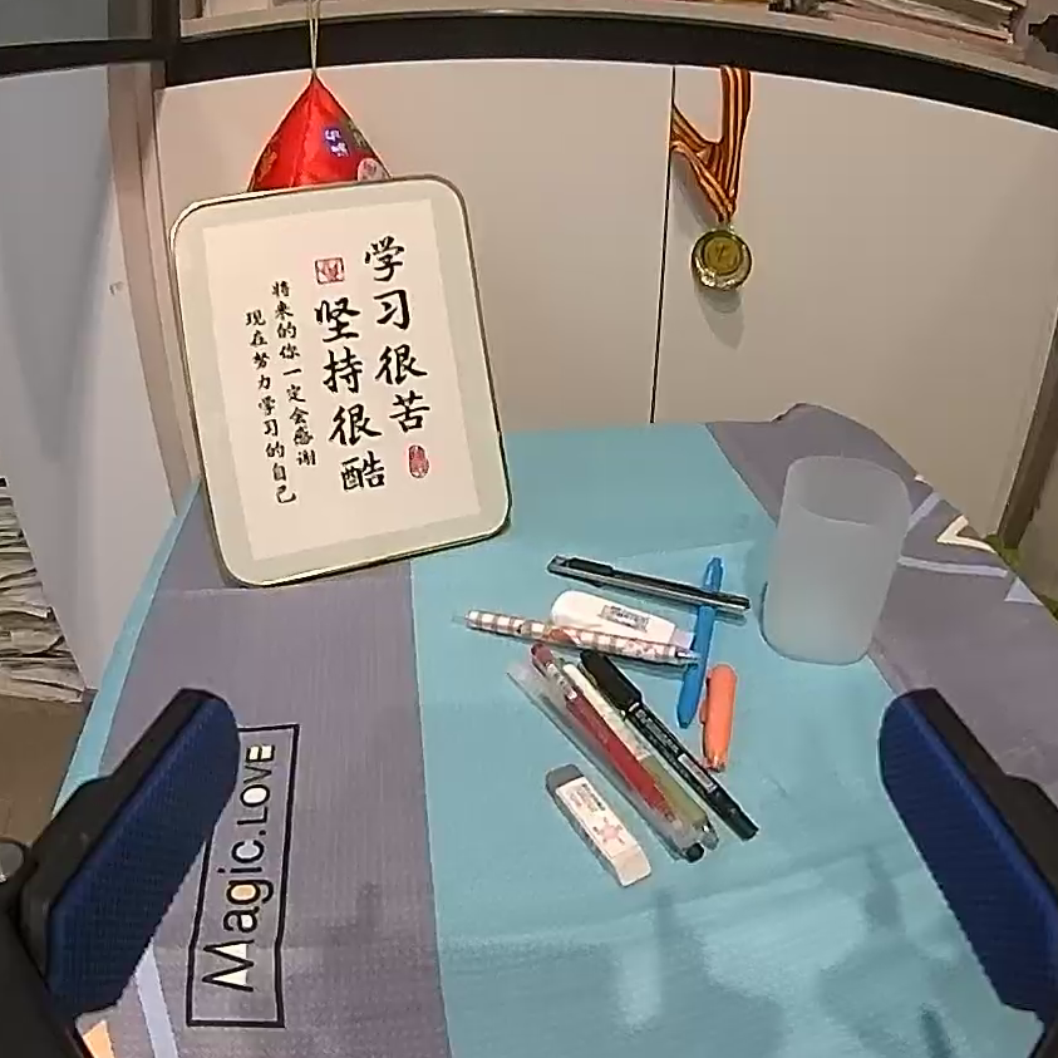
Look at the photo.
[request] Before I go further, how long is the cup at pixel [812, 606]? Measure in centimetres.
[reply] 11 cm
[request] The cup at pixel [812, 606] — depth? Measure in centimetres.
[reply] 39 cm
